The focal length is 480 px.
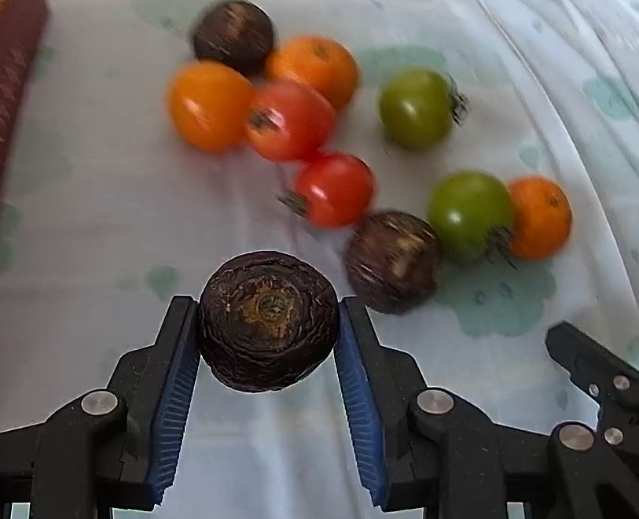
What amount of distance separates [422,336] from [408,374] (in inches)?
3.92

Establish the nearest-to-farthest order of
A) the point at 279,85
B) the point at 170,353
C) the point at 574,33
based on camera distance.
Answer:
the point at 170,353
the point at 279,85
the point at 574,33

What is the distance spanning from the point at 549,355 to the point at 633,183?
136 millimetres

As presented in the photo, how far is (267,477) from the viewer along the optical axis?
0.16m

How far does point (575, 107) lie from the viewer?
266 mm

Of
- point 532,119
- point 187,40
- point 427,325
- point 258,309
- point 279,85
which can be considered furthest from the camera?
point 532,119

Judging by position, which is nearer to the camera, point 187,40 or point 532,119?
point 187,40

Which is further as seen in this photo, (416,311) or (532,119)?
(532,119)

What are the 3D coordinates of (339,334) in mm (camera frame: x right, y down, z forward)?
(5, 18, 117)

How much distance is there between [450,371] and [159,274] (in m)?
0.12

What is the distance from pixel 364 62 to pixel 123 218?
14.6cm

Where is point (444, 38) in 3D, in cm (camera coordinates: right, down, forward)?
(7.8, -12.9, 26.1)

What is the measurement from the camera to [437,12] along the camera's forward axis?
26.9 centimetres

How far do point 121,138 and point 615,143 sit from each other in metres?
0.28

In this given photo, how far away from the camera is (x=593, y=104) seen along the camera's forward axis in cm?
27.2

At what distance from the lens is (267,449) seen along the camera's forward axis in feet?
0.53

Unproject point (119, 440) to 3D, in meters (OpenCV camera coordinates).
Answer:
(-0.033, 0.032, 0.074)

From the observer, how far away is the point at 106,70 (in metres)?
0.20

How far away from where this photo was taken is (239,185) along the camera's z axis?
0.643 ft

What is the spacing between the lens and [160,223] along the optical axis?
0.18 meters

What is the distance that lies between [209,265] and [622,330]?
20.3 centimetres

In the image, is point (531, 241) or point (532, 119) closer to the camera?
point (531, 241)

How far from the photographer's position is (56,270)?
0.543ft
